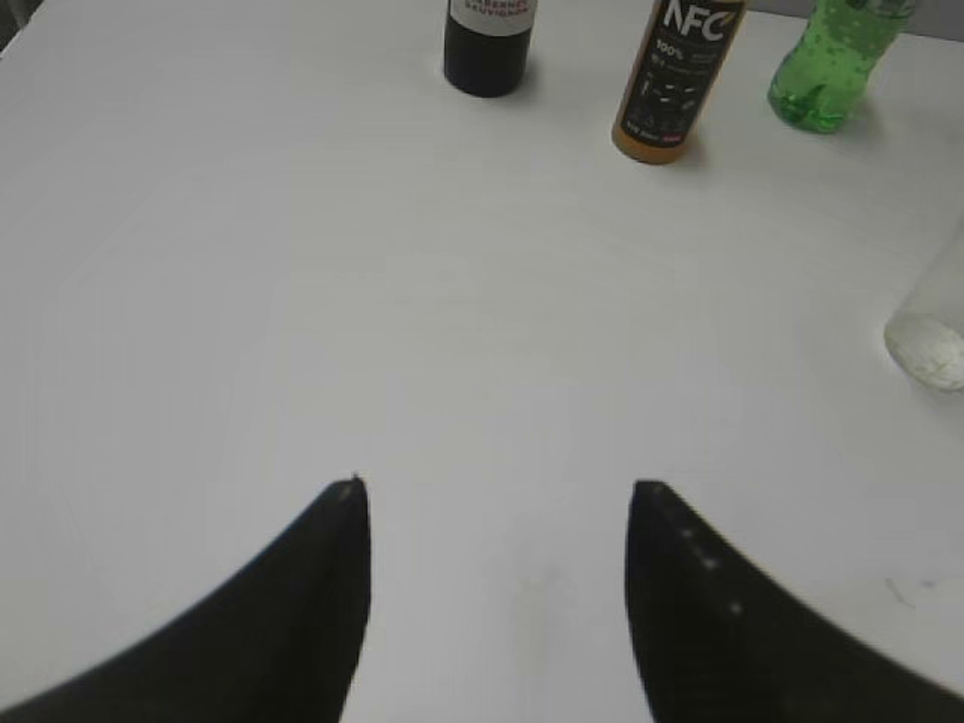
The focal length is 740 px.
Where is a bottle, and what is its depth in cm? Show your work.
Location: (690, 33)
Endpoints: (636, 61), (709, 86)
Apparent size = sqrt((709 - 636)^2 + (86 - 61)^2) = 77 px
Physical size: about 4.8 cm
Depth = focal length * physical size / apparent size = 740 * 4.8 / 77 = 46.1 cm
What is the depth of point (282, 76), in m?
0.541
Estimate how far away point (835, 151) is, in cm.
53.9
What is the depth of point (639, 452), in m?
0.378
